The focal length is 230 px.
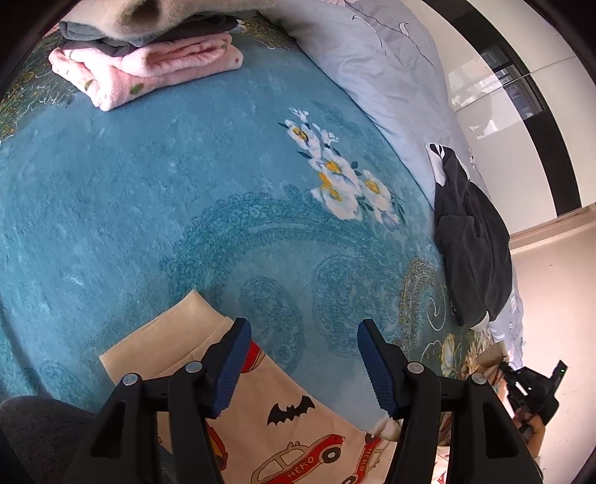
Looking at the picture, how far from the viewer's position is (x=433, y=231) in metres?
0.339

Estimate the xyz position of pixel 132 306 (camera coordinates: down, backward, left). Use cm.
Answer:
(3.6, -13.6, 12.8)

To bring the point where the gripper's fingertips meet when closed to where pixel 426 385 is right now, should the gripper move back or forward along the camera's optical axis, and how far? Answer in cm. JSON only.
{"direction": "back", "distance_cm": 6.7}

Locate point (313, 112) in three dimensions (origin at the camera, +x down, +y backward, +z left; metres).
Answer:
(-0.207, -0.277, -0.016)

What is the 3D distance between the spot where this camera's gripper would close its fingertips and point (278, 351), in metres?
0.069

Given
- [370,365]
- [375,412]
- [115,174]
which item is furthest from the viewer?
[375,412]

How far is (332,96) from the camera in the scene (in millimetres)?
312

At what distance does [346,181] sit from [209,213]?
16.7cm

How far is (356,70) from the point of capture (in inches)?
12.51

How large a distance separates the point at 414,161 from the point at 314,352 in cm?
35.2

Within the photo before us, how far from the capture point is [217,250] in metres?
0.179

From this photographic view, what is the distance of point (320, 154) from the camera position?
0.259m

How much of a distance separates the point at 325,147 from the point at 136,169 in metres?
0.218

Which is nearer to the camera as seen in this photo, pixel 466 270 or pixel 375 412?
pixel 375 412

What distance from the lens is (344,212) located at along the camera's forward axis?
0.825 ft

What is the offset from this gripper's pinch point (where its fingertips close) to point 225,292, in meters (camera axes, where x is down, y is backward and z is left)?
(-0.008, -0.044, 0.060)

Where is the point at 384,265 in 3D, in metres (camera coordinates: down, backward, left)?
(0.008, -0.261, -0.098)

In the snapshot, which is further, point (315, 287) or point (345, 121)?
point (345, 121)

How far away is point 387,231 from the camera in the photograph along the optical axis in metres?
0.278

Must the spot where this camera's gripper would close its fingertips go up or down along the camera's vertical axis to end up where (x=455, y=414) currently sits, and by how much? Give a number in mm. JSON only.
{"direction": "down", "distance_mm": 24}

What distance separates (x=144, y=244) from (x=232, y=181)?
0.319 ft

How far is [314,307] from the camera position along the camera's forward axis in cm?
20.7

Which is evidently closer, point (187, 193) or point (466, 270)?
point (187, 193)

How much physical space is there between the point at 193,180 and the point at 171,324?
12.4 centimetres

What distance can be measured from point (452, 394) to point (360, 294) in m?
0.174

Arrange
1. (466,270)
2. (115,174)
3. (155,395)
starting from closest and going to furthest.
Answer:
(155,395), (115,174), (466,270)

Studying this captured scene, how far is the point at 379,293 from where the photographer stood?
24.7 centimetres
